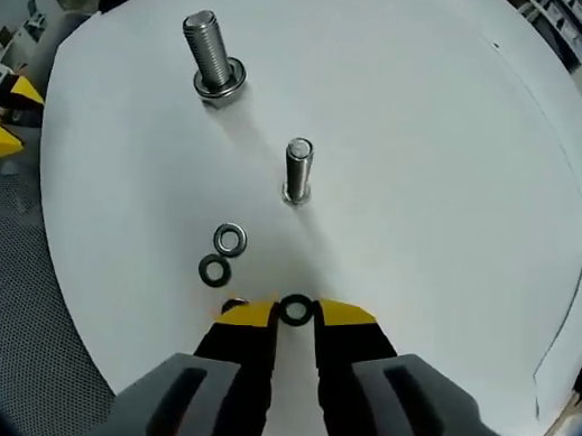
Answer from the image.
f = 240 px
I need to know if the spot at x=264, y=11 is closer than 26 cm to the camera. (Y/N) Y
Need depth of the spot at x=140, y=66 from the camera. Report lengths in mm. 153 mm
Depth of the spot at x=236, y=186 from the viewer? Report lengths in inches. 5.3 in
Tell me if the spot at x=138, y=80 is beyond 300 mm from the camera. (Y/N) N
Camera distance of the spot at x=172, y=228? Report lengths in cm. 13.2 cm
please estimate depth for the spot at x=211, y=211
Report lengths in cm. 13.3 cm
